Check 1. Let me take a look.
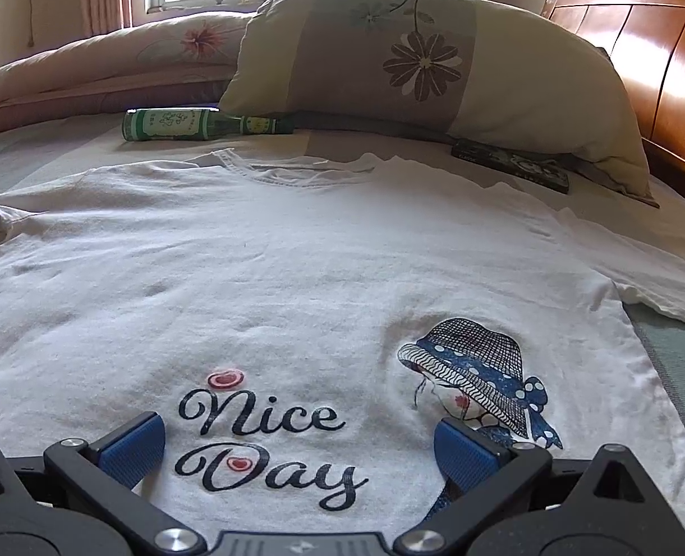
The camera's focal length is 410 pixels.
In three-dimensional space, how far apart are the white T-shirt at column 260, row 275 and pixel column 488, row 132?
My estimate is 17.9 inches.
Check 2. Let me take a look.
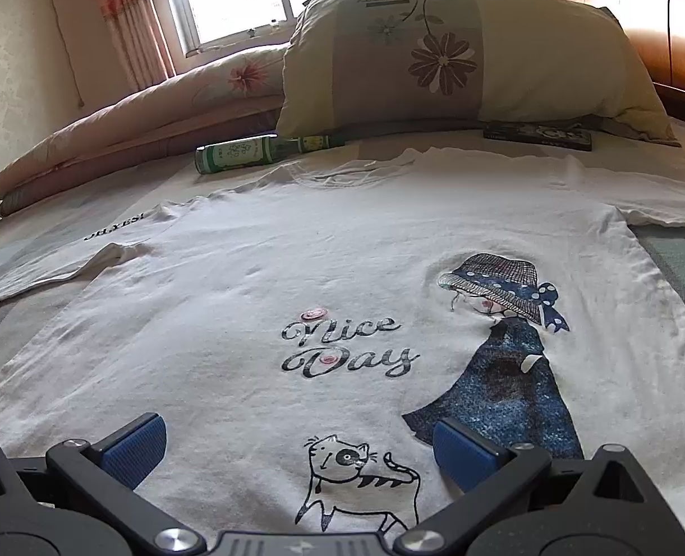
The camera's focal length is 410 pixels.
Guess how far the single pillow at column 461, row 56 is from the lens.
I'd say 22.3 inches.
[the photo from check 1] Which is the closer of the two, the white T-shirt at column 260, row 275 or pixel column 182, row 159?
The white T-shirt at column 260, row 275 is the nearer one.
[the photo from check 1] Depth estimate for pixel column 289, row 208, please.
Pixel column 289, row 208 sits about 12.7 inches away.
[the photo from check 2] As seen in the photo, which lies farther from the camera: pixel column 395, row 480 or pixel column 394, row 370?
Pixel column 394, row 370 lies farther out.
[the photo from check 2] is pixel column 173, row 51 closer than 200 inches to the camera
Yep.
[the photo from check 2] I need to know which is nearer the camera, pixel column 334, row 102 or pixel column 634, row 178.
Pixel column 634, row 178 is closer.
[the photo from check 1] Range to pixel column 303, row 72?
21.4 inches or so.
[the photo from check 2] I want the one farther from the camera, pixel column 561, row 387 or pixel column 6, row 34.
Looks like pixel column 6, row 34.
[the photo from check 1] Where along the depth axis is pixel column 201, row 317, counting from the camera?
Depth: 7.8 inches.
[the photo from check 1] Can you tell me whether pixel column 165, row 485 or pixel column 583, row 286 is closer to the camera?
Closer: pixel column 165, row 485
